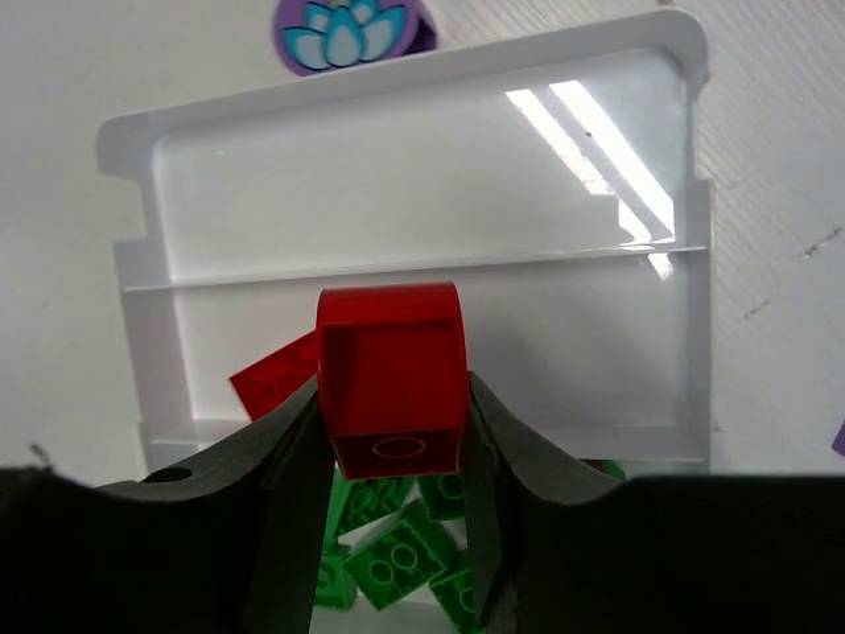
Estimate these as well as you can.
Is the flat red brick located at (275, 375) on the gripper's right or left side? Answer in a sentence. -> It's left for the flat red brick located at (275, 375).
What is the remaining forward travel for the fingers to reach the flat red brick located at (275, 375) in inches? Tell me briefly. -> Still 2.3 inches.
